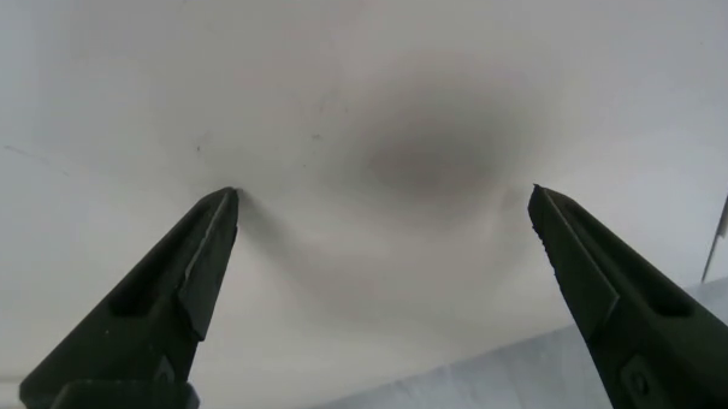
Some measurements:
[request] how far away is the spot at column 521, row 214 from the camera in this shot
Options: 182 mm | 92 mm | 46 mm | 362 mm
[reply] 182 mm
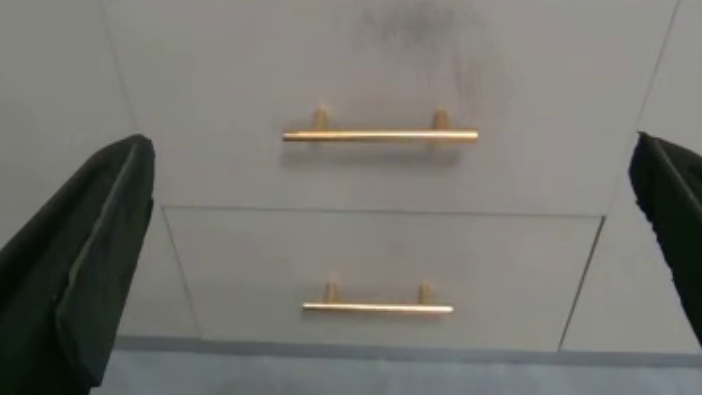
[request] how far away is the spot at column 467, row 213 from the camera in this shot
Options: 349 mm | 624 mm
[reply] 624 mm
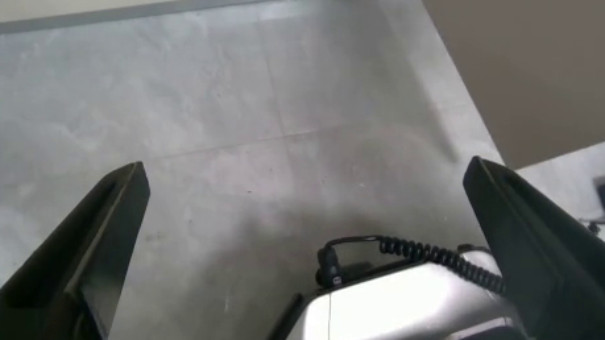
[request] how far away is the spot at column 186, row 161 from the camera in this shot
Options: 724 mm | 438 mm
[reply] 724 mm
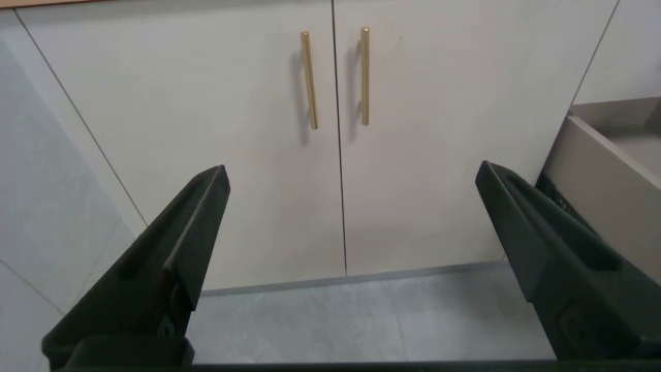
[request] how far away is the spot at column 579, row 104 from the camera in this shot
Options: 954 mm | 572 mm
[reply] 572 mm
